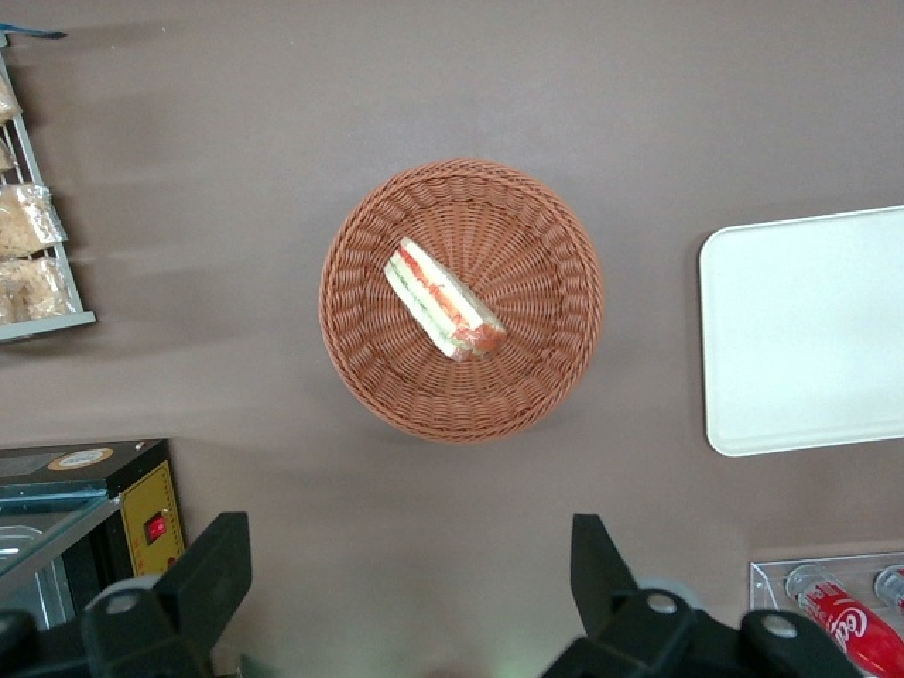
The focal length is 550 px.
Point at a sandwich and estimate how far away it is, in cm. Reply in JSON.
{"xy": [441, 300], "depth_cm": 51.7}
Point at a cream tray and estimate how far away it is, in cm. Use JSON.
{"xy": [805, 332], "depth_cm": 61.7}
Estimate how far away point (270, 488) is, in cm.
66.4
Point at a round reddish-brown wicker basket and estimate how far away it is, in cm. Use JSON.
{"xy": [550, 242], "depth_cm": 58.1}
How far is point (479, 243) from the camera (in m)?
0.591
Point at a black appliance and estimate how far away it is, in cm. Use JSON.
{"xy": [86, 523], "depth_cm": 50.3}
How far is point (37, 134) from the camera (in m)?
0.593
